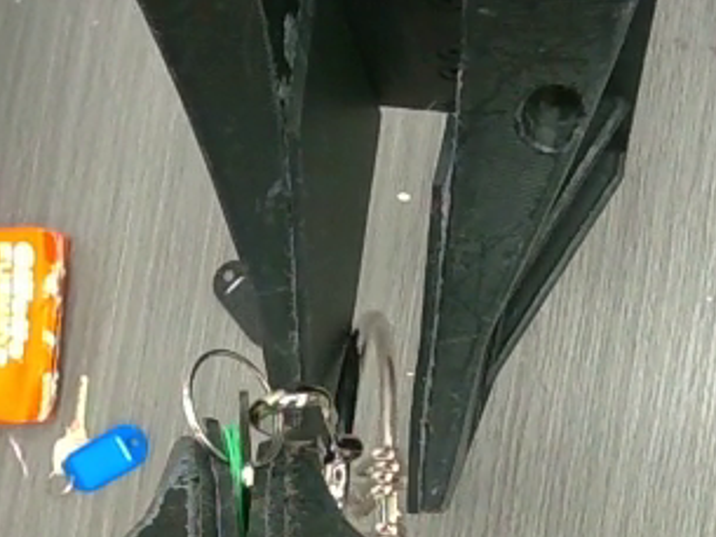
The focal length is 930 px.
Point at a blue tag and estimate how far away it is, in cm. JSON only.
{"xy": [118, 451], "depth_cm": 45.4}
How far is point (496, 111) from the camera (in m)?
0.121
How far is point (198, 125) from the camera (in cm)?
14.1
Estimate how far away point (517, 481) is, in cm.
38.4
